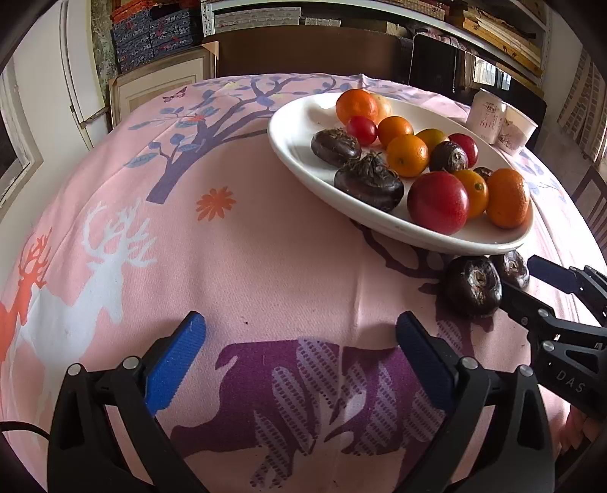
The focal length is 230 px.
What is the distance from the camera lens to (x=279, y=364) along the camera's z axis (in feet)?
0.334

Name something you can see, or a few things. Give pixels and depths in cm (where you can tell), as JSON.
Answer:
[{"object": "white oval plate", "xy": [379, 224], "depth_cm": 10.8}, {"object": "paper cup", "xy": [518, 131]}, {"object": "drink can", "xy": [486, 114]}]

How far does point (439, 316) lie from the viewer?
0.375ft

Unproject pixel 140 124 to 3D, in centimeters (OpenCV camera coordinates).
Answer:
(-25.8, -20.2, 27.2)

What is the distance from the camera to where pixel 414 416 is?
3.27 inches

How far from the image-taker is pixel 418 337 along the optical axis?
85 mm

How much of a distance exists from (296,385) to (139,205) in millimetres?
184

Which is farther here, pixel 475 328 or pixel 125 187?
pixel 125 187

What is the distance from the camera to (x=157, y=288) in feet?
0.401

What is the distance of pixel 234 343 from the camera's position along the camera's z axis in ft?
0.349

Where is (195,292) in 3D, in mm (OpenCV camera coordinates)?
(-60, 25, 122)

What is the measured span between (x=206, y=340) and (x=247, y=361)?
0.081 ft

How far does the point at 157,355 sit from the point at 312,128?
0.231m

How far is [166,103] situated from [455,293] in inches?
20.68

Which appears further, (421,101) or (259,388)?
(421,101)

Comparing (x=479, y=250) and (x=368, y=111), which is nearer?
(x=479, y=250)

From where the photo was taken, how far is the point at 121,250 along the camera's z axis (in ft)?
0.447

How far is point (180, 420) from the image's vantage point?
0.262ft
